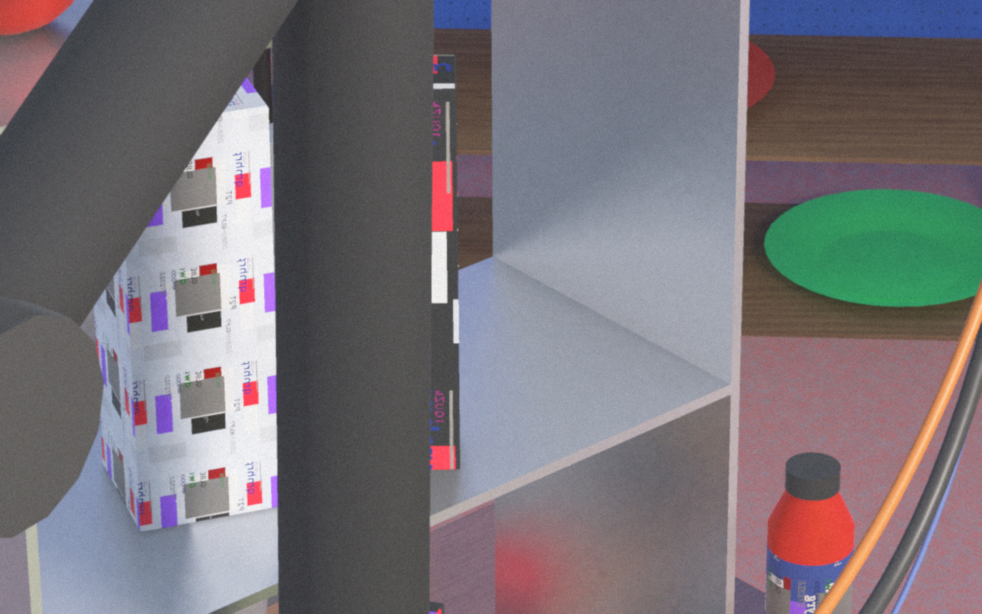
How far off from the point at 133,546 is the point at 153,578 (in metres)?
0.030

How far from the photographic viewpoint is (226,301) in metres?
1.892

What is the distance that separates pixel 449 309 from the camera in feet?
6.364

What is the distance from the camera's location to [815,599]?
2298 mm

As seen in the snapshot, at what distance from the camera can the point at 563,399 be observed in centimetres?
203.9

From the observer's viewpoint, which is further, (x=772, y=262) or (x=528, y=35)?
(x=772, y=262)

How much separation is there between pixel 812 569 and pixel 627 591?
0.155 meters

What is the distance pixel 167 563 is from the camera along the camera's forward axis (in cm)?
190.8

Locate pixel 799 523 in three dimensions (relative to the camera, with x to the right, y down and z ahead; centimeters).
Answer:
(16.7, 11.7, 228.2)

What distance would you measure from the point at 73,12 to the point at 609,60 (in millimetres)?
346

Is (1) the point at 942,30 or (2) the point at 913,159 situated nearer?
(2) the point at 913,159

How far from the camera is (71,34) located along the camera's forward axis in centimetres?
158.0

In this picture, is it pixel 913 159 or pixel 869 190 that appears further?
pixel 869 190

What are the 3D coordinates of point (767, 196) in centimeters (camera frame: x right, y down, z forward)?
(29.1, -11.7, 443.4)

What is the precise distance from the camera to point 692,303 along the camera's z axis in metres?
2.055

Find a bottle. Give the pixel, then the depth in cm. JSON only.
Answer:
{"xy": [808, 538], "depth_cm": 228.2}

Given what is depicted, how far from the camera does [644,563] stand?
2.154 m

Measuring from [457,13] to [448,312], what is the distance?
2835mm
